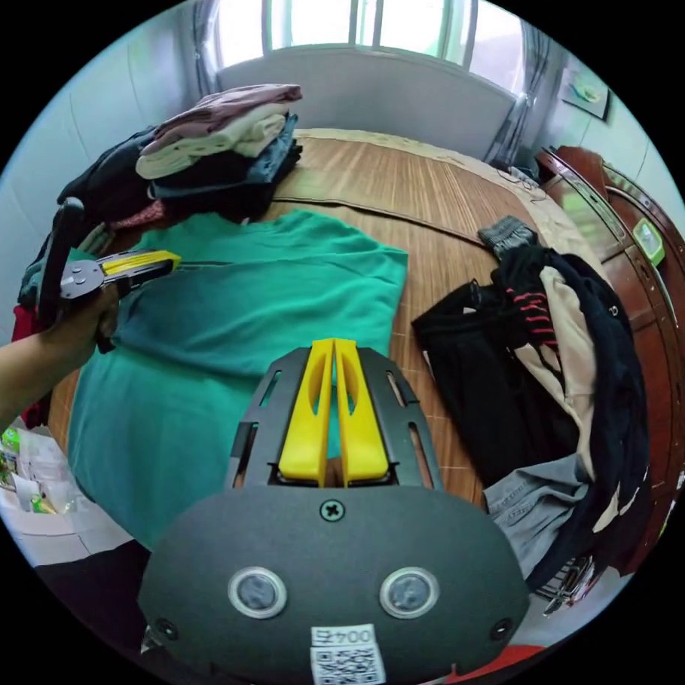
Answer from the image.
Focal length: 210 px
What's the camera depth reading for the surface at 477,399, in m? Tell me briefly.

Maybe 0.255 m.

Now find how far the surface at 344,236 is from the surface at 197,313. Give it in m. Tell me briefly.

About 0.285 m, straight-line.

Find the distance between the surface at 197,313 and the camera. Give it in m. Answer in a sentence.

It's roughly 0.286 m from the lens.

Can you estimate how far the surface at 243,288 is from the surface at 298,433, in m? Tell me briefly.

Straight line: 0.302 m.

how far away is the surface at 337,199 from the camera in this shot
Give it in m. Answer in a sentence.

It's 0.431 m away.

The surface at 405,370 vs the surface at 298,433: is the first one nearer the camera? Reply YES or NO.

NO

